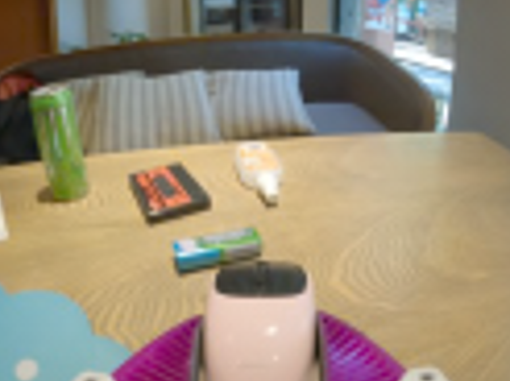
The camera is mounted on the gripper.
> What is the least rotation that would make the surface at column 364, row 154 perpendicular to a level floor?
About 90°.
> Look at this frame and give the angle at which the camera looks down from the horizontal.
About 29°.
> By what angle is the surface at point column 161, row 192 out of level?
About 0°.
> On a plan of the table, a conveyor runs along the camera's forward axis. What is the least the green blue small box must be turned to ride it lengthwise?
About 70°.
